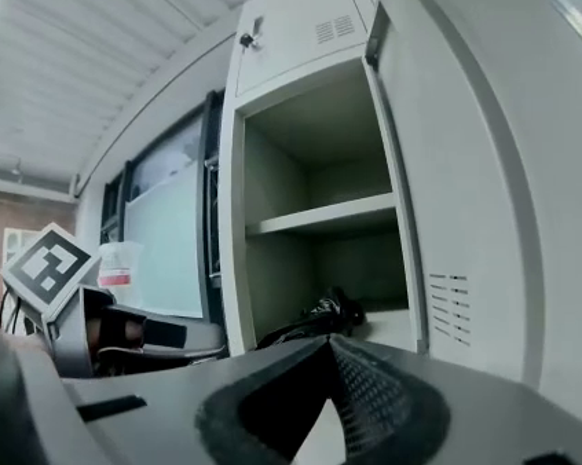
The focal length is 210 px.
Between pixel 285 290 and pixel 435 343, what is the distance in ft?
1.00

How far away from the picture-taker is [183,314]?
1535 millimetres

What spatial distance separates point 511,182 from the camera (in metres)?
0.07

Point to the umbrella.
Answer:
(319,315)

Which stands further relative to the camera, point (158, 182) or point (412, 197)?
point (158, 182)

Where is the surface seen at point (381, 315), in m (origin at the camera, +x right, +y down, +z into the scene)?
(0.186, 0.179, 0.393)

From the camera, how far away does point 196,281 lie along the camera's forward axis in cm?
146.7

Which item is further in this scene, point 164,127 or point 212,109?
point 164,127

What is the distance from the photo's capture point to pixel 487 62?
2.61 inches

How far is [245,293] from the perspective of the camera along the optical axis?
0.32 metres

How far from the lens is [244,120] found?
1.219 feet

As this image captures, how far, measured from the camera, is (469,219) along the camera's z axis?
10.4cm

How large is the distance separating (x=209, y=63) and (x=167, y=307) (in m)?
2.05

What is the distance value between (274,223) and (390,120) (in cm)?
23.3

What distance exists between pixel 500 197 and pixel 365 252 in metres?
0.54

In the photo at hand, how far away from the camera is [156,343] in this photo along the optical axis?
14.5cm

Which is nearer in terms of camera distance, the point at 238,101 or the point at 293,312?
the point at 238,101

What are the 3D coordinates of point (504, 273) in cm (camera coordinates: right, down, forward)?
(11.0, 2.3, 7.3)
